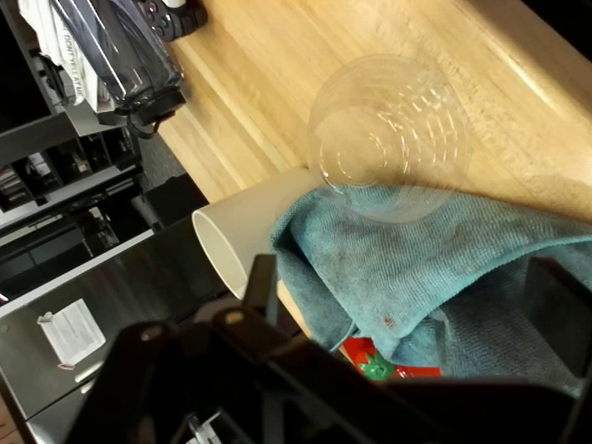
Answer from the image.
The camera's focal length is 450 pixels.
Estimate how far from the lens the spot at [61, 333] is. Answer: About 218.2 centimeters.
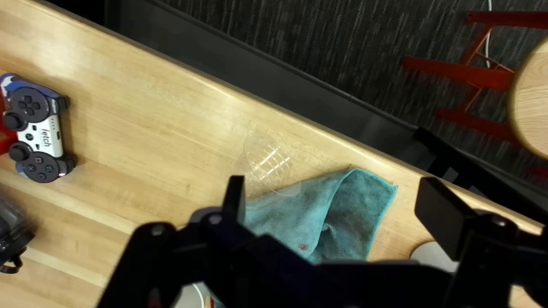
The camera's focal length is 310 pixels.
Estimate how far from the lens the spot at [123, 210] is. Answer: About 49.8 centimeters.
